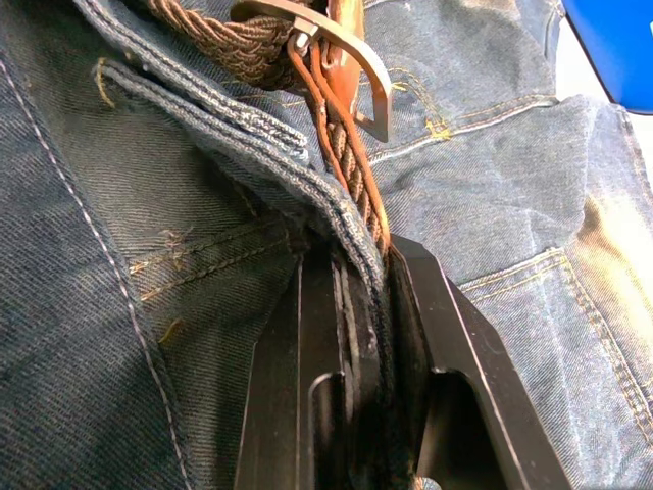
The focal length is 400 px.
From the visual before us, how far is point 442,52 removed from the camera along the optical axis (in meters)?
0.183

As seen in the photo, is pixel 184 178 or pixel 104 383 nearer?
pixel 104 383

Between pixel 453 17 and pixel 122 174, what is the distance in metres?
0.174

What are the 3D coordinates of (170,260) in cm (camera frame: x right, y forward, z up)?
(-3.8, 9.7, -0.5)

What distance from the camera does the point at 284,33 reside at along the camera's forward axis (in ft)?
0.285

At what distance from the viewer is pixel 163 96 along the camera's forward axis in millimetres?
77

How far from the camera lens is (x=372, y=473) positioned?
66 mm

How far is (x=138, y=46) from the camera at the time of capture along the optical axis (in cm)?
7.8

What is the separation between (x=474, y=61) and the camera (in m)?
0.190

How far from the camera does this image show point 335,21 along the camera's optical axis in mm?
88

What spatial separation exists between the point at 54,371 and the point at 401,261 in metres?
0.070

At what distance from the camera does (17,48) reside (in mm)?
99

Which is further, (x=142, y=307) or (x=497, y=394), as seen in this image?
(x=142, y=307)

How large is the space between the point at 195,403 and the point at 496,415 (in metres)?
0.061

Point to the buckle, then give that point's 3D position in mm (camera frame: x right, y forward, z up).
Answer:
[373, 66], at (10, 86, 38)

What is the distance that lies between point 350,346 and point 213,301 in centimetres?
4.5

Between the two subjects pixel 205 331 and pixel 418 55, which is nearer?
pixel 205 331

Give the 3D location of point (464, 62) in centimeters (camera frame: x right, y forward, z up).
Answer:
(6.5, 18.7, 8.4)
